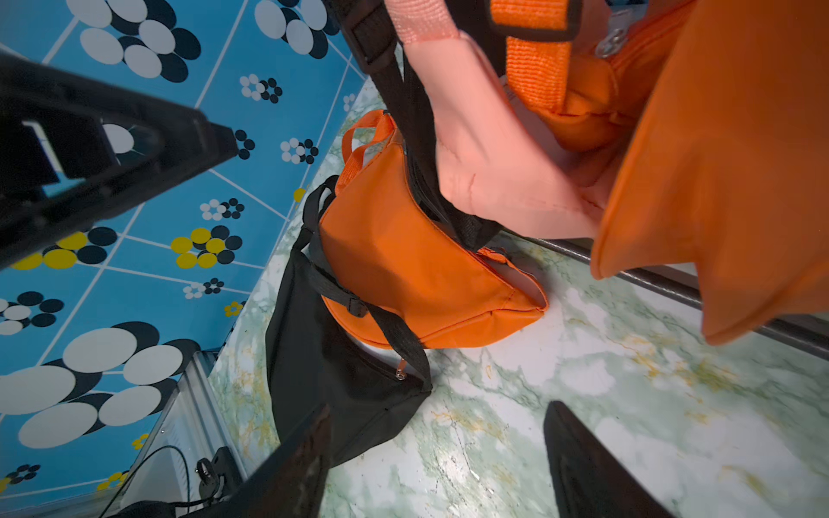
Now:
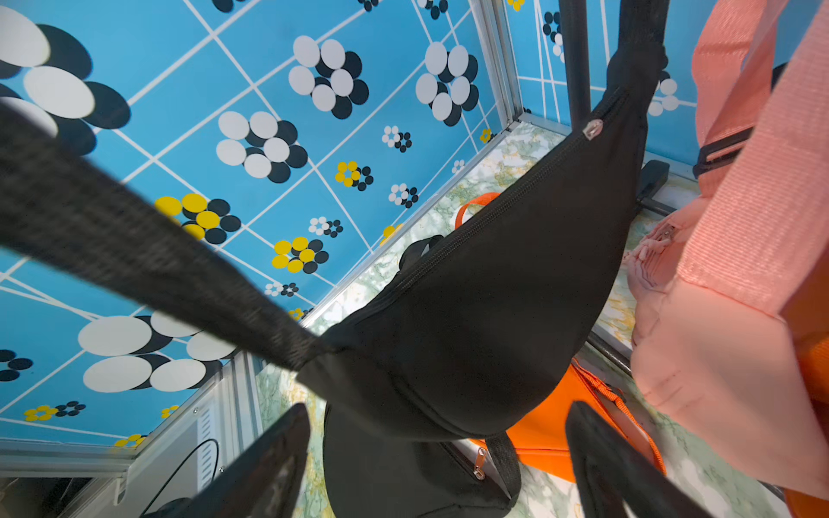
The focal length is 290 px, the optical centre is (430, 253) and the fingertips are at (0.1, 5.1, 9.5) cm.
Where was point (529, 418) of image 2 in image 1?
[424, 305]
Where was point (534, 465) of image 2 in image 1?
[441, 346]
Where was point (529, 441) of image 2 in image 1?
[430, 327]
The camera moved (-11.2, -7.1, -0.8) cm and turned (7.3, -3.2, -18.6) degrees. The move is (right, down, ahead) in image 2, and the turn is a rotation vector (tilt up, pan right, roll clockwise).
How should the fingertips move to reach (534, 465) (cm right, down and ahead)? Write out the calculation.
In image 1: (441, 346)
Lens distortion: small
Corrected for the turn = (441, 346) rotated by (-7.3, 3.2, 18.6) degrees = (420, 389)
Shift in x = 420 - 534 = -114 px
Pixels from centre = 420 - 430 = -10 px
Depth = (focal length · move right - pixels from centre · move ahead) / shift = (290 · (-11.2) - (-10) · (-0.8)) / (-114) = (-3248 - 8) / (-114) = -3256 / (-114) = 28.6 cm
Right of the camera ≈ 10.2 cm
Down from the camera ≈ 19.6 cm
Offset = (right, down, depth) - fingertips = (10.2, 19.6, 28.6) - (0.1, 5.1, 9.5) = (10.1, 14.5, 19.1) cm
Between the fingers? no
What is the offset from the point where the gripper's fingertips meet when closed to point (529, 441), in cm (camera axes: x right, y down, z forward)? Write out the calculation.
In image 1: (430, 327)
Lens distortion: small
Corrected for the turn = (430, 327) rotated by (-7.3, 3.2, 18.6) degrees = (416, 366)
Shift in x = 416 - 529 = -113 px
Pixels from centre = 416 - 430 = -14 px
Depth = (focal length · move right - pixels from centre · move ahead) / shift = (290 · (-11.2) - (-14) · (-0.8)) / (-113) = (-3248 - 11.2) / (-113) = -3259.2 / (-113) = 28.8 cm
Right of the camera ≈ 9.9 cm
Down from the camera ≈ 17.4 cm
Offset = (right, down, depth) - fingertips = (9.9, 17.4, 28.8) - (0.1, 5.1, 9.5) = (9.8, 12.3, 19.3) cm
Between the fingers? no
